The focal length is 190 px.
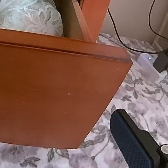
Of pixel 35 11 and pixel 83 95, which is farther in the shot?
pixel 35 11

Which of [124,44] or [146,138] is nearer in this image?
[146,138]

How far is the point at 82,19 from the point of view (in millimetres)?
250

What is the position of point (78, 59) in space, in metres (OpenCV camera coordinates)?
(-0.004, -0.017, 0.133)

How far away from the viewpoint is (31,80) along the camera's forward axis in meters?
0.140

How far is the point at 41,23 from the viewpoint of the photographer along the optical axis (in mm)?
259

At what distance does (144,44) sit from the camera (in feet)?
2.636

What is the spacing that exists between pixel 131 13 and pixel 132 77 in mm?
298

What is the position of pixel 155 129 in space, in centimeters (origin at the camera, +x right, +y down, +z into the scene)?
(19.5, 12.3, 47.3)

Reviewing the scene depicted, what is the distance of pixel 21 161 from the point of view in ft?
1.036

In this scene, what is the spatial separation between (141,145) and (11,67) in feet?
0.328

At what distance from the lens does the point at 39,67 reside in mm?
132

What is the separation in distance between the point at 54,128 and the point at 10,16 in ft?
0.482

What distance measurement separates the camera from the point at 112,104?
1.608ft

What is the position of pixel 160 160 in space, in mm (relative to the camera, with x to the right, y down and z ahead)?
(38, 36, 79)

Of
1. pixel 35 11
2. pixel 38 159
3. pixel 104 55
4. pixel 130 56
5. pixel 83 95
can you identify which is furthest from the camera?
pixel 130 56

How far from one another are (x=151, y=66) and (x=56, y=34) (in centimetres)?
44.5

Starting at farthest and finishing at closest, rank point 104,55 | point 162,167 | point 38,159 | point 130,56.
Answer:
1. point 130,56
2. point 38,159
3. point 104,55
4. point 162,167

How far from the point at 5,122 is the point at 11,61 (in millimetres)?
83

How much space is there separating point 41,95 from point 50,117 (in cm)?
3.3

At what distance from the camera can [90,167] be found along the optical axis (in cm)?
35.3

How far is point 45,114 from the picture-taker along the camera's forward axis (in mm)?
174
